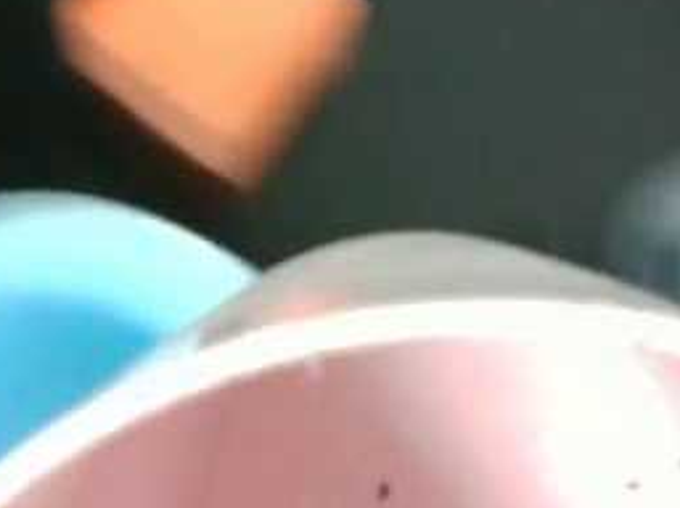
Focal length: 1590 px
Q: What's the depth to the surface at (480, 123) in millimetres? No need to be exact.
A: around 346 mm
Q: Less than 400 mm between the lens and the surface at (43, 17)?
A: yes
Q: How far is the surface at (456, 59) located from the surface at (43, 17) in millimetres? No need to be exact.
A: around 89 mm
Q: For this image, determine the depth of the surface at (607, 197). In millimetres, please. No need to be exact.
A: around 347 mm
